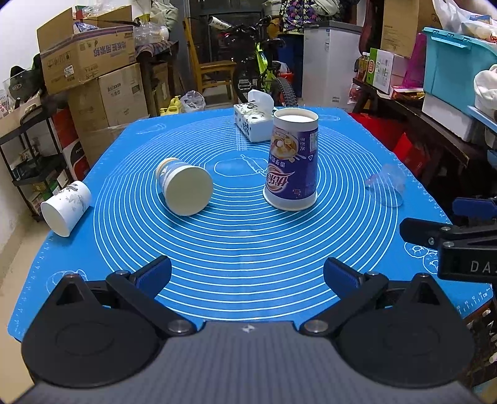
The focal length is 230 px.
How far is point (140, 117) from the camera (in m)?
1.151
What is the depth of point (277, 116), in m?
0.264
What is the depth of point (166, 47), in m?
1.283
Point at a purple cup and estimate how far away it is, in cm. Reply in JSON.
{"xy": [292, 165], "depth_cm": 27.7}
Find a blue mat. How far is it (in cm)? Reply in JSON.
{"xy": [242, 249], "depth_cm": 26.8}
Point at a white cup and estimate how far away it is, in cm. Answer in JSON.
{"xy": [65, 208], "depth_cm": 26.1}
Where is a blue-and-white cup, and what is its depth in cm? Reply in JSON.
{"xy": [185, 190], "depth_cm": 28.8}
